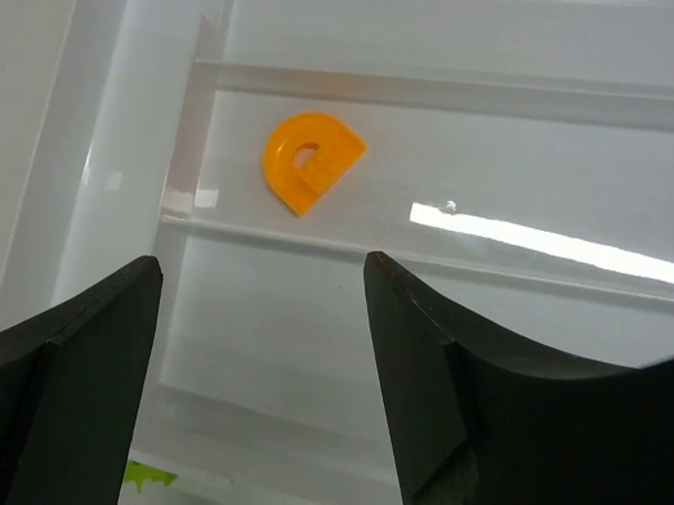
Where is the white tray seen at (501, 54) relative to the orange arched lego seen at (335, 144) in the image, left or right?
right

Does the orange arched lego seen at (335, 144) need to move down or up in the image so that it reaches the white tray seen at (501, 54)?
up

